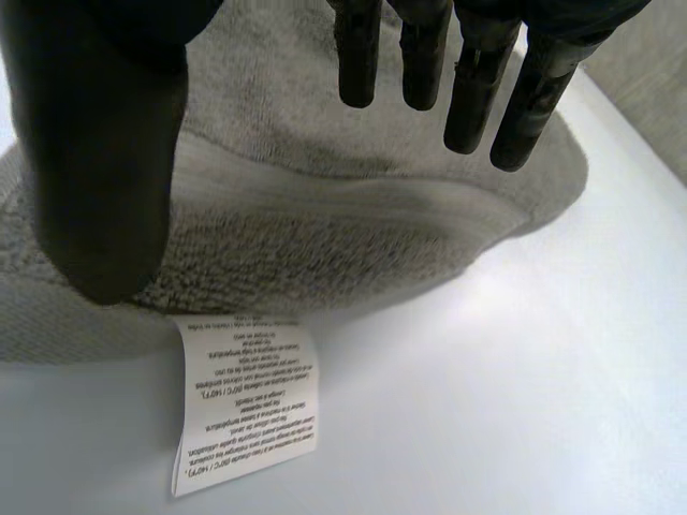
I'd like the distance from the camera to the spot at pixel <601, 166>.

Around 443 mm.

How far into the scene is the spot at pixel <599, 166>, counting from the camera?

Roughly 438 mm.

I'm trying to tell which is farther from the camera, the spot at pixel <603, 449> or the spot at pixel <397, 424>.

The spot at pixel <603, 449> is more distant.

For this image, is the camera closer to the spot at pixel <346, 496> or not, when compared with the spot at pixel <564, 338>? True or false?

True

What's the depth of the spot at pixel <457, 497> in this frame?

156 mm from the camera.

